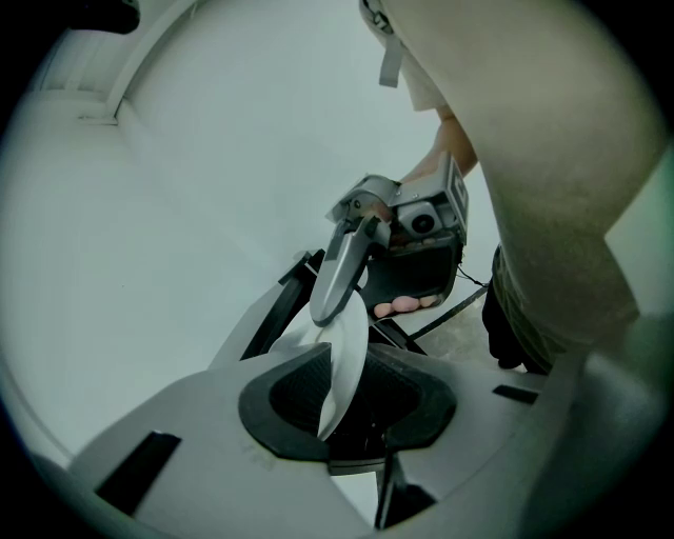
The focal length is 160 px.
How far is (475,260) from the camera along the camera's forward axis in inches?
30.73

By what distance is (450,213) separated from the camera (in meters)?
0.115

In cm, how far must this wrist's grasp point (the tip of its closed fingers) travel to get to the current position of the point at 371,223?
10.4

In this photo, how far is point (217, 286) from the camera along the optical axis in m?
0.570

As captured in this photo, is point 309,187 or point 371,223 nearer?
point 371,223

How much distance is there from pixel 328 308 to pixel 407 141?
774 millimetres

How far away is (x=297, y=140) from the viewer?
531mm

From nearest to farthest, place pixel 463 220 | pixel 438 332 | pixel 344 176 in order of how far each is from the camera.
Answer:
1. pixel 463 220
2. pixel 344 176
3. pixel 438 332

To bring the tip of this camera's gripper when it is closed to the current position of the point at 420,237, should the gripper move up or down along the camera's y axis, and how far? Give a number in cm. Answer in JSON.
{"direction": "up", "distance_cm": 8.2}

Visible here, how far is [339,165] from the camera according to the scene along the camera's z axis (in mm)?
582

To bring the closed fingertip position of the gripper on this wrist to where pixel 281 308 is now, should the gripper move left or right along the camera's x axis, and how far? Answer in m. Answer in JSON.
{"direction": "left", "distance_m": 0.110}

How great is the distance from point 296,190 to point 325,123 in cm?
30.4

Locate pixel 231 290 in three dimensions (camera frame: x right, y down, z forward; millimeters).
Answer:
(-484, 97, 627)

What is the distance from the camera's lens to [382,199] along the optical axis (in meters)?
0.138

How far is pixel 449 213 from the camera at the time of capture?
4.54 inches

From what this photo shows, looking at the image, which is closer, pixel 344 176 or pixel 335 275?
pixel 335 275

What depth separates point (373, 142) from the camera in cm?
54.8

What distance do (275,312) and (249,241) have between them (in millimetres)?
564

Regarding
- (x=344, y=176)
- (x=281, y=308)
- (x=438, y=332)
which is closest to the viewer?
(x=281, y=308)

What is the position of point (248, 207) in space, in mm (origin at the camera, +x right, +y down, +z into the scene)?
(-404, -268, 621)

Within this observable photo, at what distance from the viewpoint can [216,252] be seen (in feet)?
2.087

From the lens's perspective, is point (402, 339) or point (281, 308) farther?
point (402, 339)

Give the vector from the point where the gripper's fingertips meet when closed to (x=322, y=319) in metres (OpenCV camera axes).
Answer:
(-0.021, -0.013, 0.012)

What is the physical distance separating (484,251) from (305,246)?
102.9 centimetres

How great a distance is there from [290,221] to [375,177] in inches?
22.92

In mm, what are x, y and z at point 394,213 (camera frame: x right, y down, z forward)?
(52, -53, 143)
